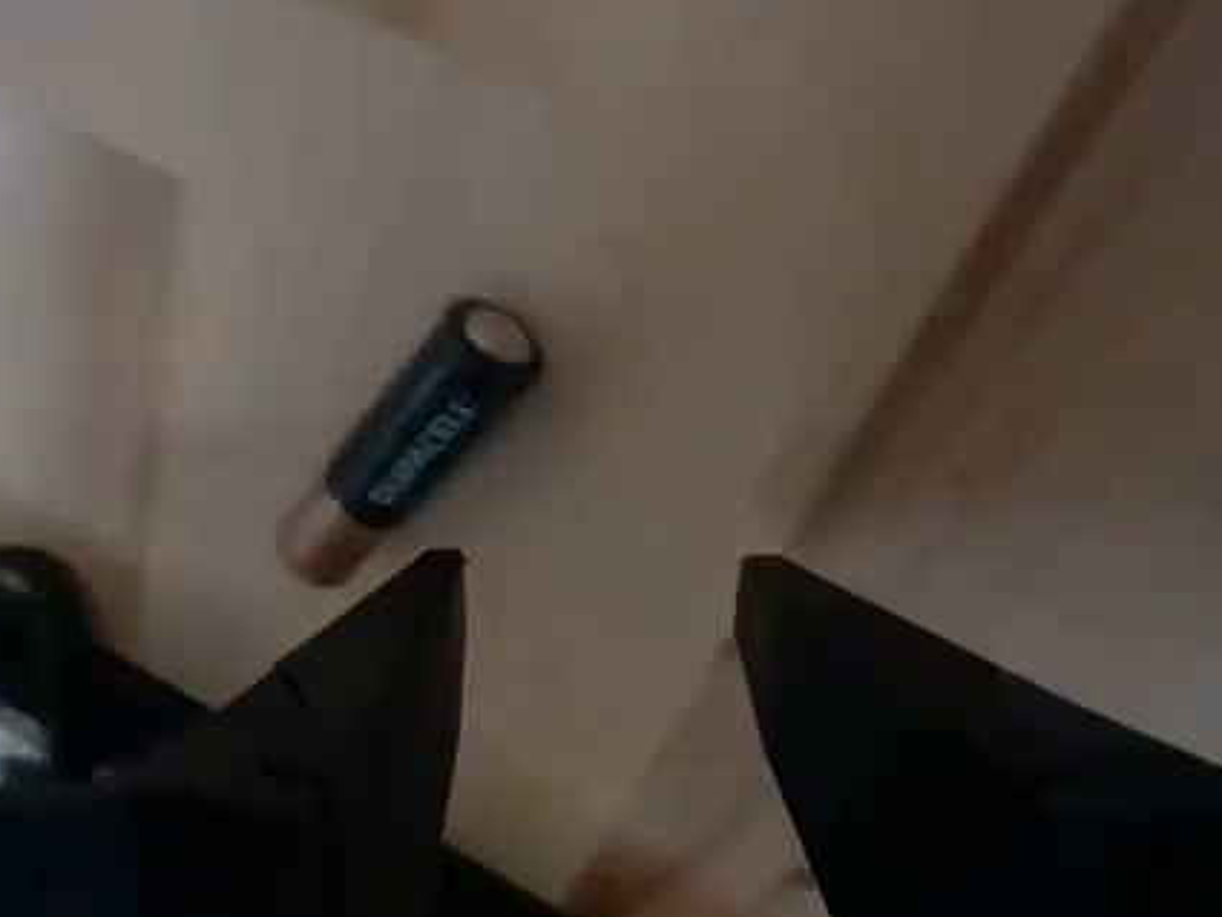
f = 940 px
| width across the Duracell battery at x=464, y=378 | 14 mm |
| the Duracell battery at x=464, y=378 camera range | 117 mm |
